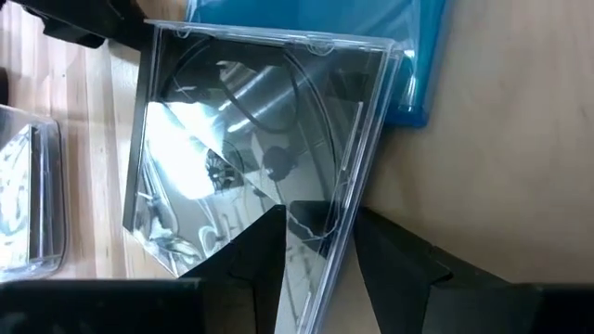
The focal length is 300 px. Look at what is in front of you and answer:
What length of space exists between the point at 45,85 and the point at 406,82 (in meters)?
0.395

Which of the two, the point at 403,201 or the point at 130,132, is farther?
the point at 130,132

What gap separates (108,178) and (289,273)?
0.179m

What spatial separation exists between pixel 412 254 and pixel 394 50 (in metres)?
0.068

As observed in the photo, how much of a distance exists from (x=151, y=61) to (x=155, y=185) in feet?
0.232

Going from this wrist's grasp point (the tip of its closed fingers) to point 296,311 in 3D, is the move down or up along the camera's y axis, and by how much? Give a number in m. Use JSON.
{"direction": "down", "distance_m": 0.038}

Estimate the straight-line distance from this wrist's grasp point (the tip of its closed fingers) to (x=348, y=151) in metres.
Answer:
0.027

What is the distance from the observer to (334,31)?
0.121m

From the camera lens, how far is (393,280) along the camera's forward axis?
7.6 cm

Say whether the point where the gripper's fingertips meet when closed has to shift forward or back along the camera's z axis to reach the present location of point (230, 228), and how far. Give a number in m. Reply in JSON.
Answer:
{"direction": "forward", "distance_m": 0.035}

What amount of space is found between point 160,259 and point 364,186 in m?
0.131

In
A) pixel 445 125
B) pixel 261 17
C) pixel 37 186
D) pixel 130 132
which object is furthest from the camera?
pixel 37 186

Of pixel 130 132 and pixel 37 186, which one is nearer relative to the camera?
pixel 130 132

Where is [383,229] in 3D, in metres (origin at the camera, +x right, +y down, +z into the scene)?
(0.024, 0.017, 0.085)

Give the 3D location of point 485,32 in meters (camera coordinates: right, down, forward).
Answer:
(0.061, -0.045, 0.097)

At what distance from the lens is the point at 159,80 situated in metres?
0.170

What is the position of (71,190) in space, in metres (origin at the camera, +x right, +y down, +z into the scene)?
(-0.202, 0.018, 0.263)

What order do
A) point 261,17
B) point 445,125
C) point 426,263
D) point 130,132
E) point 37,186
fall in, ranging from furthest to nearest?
point 37,186 > point 130,132 > point 261,17 > point 445,125 > point 426,263

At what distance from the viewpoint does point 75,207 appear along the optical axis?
0.255 m

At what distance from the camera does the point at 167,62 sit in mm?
166

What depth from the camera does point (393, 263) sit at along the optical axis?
0.076 m

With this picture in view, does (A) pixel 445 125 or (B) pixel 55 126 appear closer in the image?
(A) pixel 445 125

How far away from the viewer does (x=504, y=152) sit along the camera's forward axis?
91 mm

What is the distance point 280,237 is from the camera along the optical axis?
0.279 feet

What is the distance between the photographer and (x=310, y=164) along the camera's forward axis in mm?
119

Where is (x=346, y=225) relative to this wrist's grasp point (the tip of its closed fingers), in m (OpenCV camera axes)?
(0.007, 0.002, 0.002)
